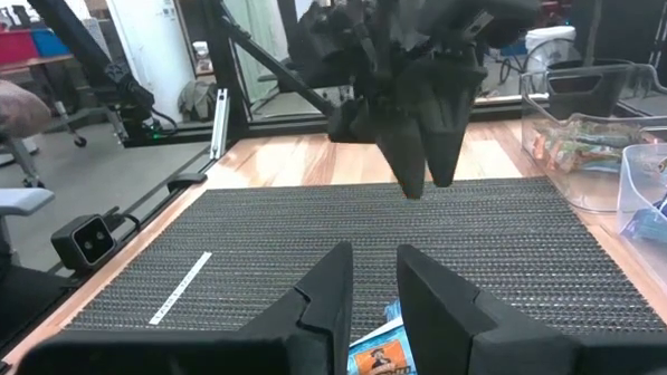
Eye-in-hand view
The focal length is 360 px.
What's the depth of point 612,30 in this frame?
=> 126.6 inches
Find the difference in distance from the camera, point 293,76 versus point 408,227.
=> 13.3 inches
How far from the camera would you say point 507,152 is?
=> 22.4 inches
Estimate how far from the lens point 368,159 is.
=> 24.3 inches
